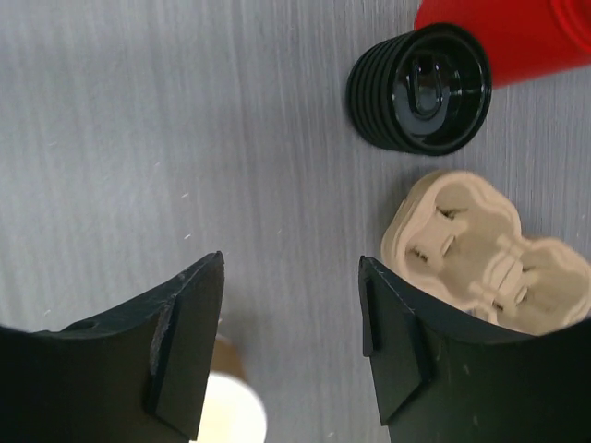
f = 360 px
- How far into the scene is the surface at (209, 276), counting from the camera?
- 4.8 in
- How far is the surface at (385, 258) away from the surface at (148, 165)?
- 8.1 in
- Measure how far the surface at (497, 203) and the surface at (209, 276) are from each other.
- 10.2 in
- Camera distance of the surface at (497, 203)?
- 11.5 in
- distance camera the surface at (332, 206)
- 12.9 in
- How far is the surface at (133, 81) from me, looking through this camera?
- 10.8 in
